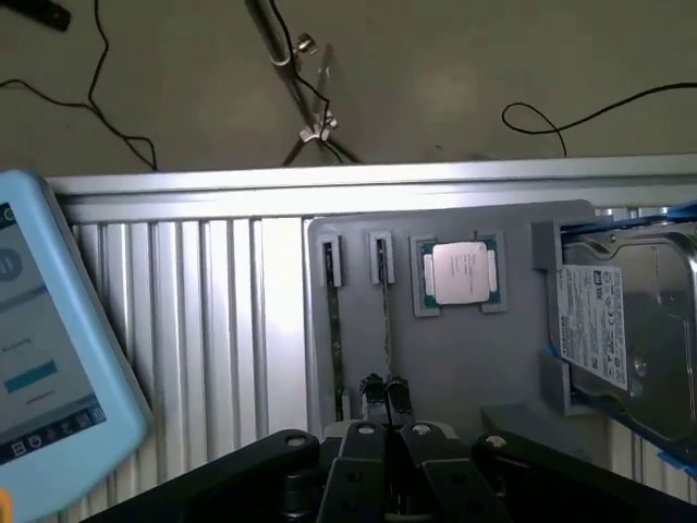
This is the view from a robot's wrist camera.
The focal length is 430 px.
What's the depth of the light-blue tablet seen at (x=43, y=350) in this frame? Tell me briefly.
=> The depth is 28.9 centimeters.
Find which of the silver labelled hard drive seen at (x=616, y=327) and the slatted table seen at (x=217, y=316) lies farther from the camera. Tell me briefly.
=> The slatted table is the farther one.
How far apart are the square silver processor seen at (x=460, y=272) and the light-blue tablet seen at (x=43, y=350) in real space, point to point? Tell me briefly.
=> It comes to 28.9 centimeters.
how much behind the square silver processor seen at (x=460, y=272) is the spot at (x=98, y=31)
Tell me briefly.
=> Around 90.2 centimeters, I think.
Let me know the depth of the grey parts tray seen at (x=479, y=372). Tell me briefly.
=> I'd estimate 30.6 centimeters.
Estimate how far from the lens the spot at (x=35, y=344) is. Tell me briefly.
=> Maybe 28.9 centimeters.
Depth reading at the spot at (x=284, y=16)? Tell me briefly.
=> Close to 117.3 centimeters.
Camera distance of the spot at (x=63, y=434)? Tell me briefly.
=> The spot at (x=63, y=434) sits about 29.0 centimeters away.
